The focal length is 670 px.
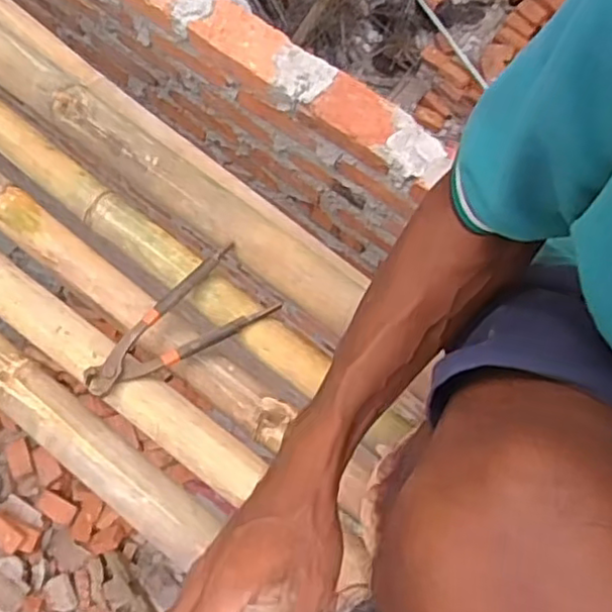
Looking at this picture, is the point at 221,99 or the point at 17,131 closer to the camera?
the point at 17,131

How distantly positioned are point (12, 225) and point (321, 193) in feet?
1.53

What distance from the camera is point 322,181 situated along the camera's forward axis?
1.02 metres

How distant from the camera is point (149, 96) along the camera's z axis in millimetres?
1170

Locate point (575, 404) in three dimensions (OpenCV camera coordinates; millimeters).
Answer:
(115, 42, 287)

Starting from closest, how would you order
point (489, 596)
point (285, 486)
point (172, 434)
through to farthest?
point (489, 596) → point (285, 486) → point (172, 434)

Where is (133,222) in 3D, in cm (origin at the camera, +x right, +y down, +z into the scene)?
(-20.1, -9.8, 77.3)

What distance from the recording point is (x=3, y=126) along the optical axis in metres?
0.80

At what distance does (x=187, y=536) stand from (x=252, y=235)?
0.32m

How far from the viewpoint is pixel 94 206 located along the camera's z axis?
771 millimetres

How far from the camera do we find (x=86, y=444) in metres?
0.68

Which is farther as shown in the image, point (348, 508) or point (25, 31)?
point (25, 31)

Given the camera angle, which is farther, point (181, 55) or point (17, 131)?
point (181, 55)

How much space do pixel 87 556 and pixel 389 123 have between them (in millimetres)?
2152

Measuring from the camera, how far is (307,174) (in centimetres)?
102.8

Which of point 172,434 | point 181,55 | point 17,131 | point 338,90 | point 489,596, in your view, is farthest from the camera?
point 181,55

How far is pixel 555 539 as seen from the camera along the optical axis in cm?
22.7

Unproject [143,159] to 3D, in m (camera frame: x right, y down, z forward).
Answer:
(-0.191, -0.173, 0.777)

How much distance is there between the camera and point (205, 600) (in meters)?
0.40

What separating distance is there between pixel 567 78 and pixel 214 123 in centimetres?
91.0

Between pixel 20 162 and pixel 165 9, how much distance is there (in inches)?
12.50

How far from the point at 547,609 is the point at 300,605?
20.3 cm

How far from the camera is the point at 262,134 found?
1.03 metres
